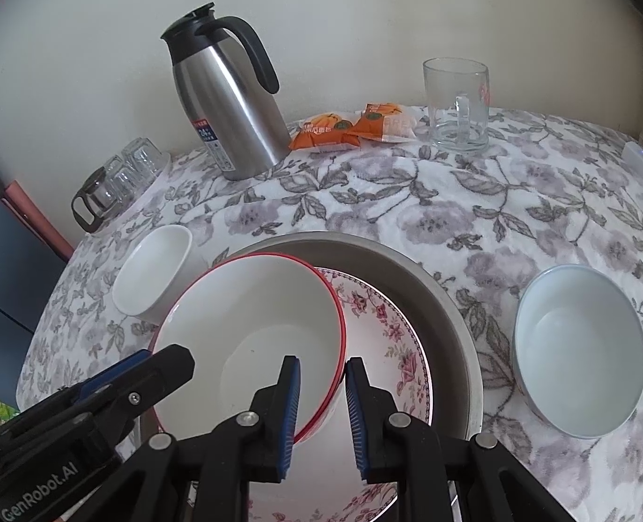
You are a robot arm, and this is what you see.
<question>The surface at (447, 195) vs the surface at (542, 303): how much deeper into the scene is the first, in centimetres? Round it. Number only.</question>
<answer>13</answer>
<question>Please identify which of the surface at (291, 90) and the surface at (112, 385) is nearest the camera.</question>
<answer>surface at (112, 385)</answer>
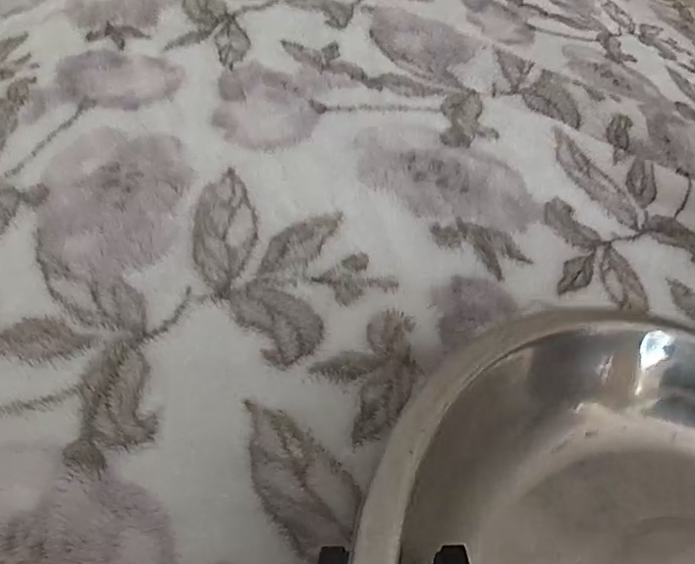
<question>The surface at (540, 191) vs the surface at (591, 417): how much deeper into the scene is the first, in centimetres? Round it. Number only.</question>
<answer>9</answer>
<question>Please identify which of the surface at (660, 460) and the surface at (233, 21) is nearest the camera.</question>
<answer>surface at (660, 460)</answer>
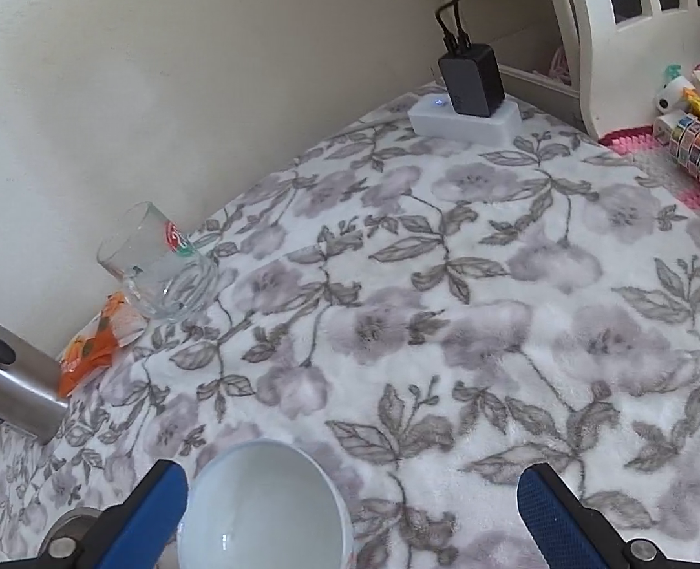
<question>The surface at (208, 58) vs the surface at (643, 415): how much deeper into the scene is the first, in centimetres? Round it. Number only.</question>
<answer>25</answer>
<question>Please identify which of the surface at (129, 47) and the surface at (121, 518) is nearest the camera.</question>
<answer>surface at (121, 518)</answer>
